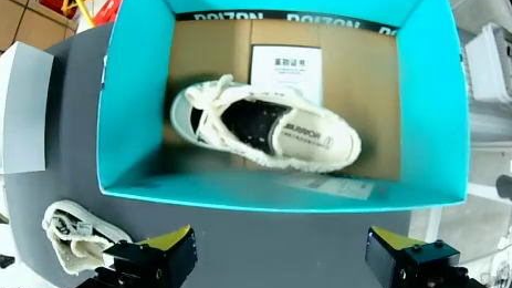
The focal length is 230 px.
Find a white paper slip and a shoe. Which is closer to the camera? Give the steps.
White paper slip: at (278, 67), depth ≈ 34.4 cm
Shoe: at (278, 130), depth ≈ 25.7 cm
Depths: 25.7 < 34.4
Answer: shoe
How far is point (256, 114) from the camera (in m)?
0.274
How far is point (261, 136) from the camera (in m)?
0.262
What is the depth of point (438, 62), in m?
0.238
